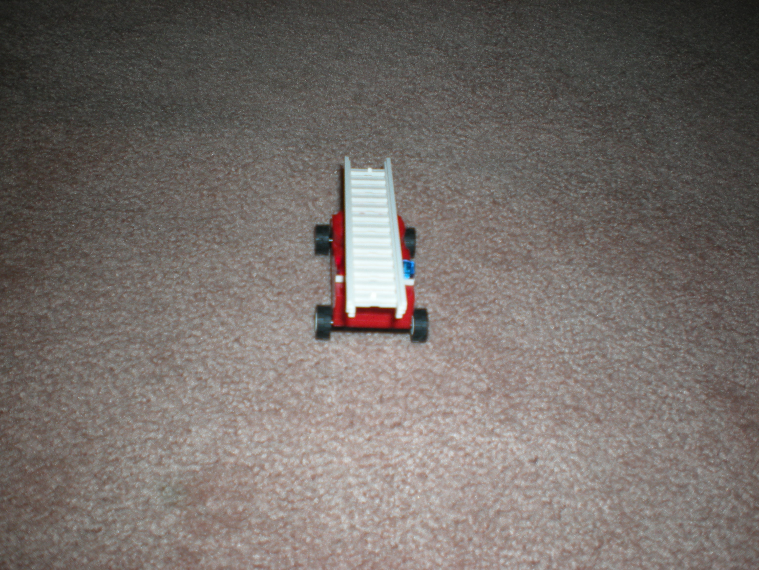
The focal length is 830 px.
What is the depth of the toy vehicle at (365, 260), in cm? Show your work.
Edges: (386, 159), (385, 330)
Actual span ≈ 7.4 cm
Apparent span = √((386 - 385)² + (330 - 159)²) = 171 px
Depth = focal length · actual span / apparent span = 830 · 7.4 / 171 = 35.9 cm
